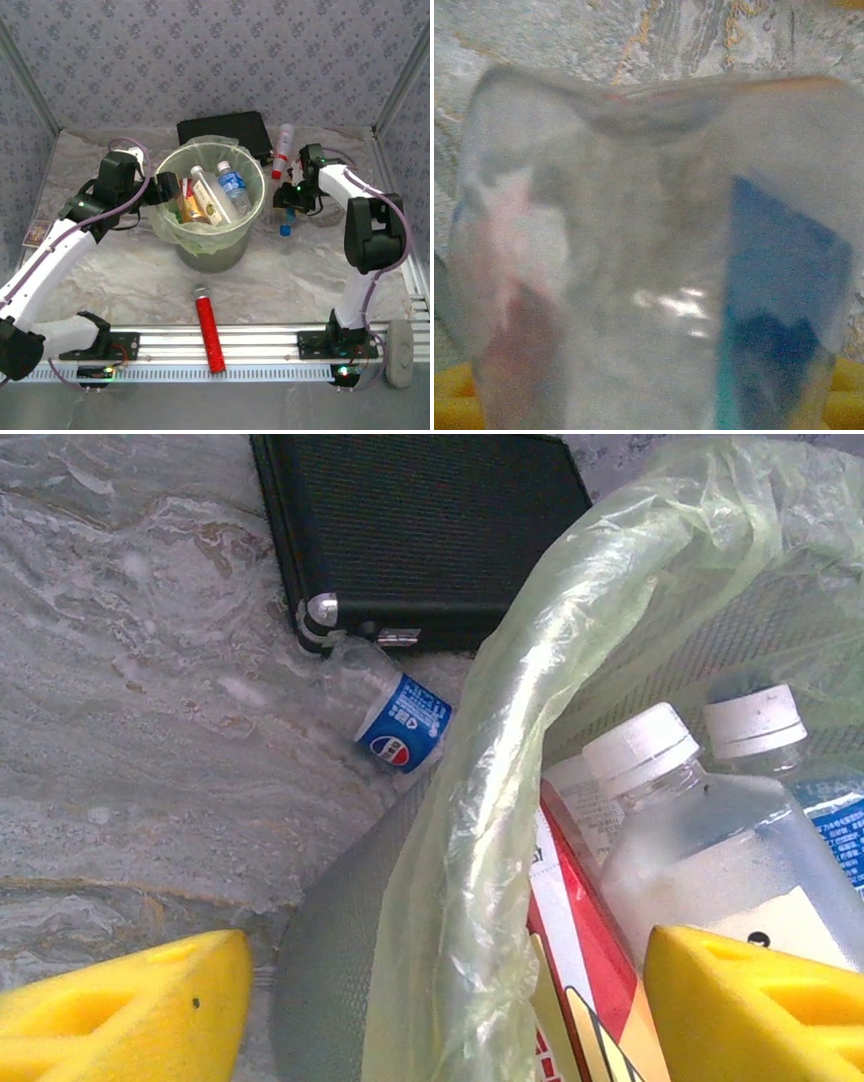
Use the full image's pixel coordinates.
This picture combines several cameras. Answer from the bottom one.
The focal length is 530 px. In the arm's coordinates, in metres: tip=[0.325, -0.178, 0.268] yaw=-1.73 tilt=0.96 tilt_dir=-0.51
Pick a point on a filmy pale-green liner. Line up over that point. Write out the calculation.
Filmy pale-green liner: at (473, 812)
Spot straight below the gripper: (251, 985)
Error right in the picture ≈ -0.013 m (as if seen from straight overhead; perspective puts the point's pixel right of the landing spot)
Error up in the picture ≈ 0.015 m
Picture right, in the arm's axes = (cos(yaw), sin(yaw)) = (cos(-1.73), sin(-1.73)) = (-0.159, -0.987)
Picture up, in the arm's axes = (-sin(yaw), cos(yaw)) = (0.987, -0.159)
Move = error right * picture right + error up * picture up = -0.013 * (-0.159, -0.987) + 0.015 * (0.987, -0.159) = (0.017, 0.010) m
New position = tip + move = (0.325, -0.178) + (0.017, 0.010) = (0.342, -0.168) m
Distance to move = sqrt(0.017^2 + 0.010^2) = 0.01972 m
Lined up before the move (within 0.02 m)? 0.01972 < 0.02, so yes
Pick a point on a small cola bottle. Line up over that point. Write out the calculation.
Small cola bottle: at (392, 711)
Spot straight below the gripper: (251, 985)
Error right in the picture ≈ 0.054 m
Error up in the picture ≈ 0.160 m
Picture right, in the arm's axes = (cos(yaw), sin(yaw)) = (cos(-1.73), sin(-1.73)) = (-0.159, -0.987)
Picture up, in the arm's axes = (-sin(yaw), cos(yaw)) = (0.987, -0.159)
Move = error right * picture right + error up * picture up = 0.054 * (-0.159, -0.987) + 0.160 * (0.987, -0.159) = (0.149, -0.079) m
New position = tip + move = (0.325, -0.178) + (0.149, -0.079) = (0.474, -0.257) m
Distance to move = sqrt(0.149^2 + (-0.079)^2) = 0.169 m
Lined up before the move (within 0.02 m)? 0.169 >= 0.02, so no
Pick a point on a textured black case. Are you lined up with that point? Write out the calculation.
Textured black case: at (418, 528)
Spot straight below the gripper: (251, 985)
Error right in the picture ≈ 0.064 m
Error up in the picture ≈ 0.308 m
Picture right, in the arm's axes = (cos(yaw), sin(yaw)) = (cos(-1.73), sin(-1.73)) = (-0.159, -0.987)
Picture up, in the arm's axes = (-sin(yaw), cos(yaw)) = (0.987, -0.159)
Move = error right * picture right + error up * picture up = 0.064 * (-0.159, -0.987) + 0.308 * (0.987, -0.159) = (0.294, -0.112) m
New position = tip + move = (0.325, -0.178) + (0.294, -0.112) = (0.619, -0.290) m
Distance to move = sqrt(0.294^2 + (-0.112)^2) = 0.315 m
Lined up (within 0.02 m)? 0.315 >= 0.02, so no
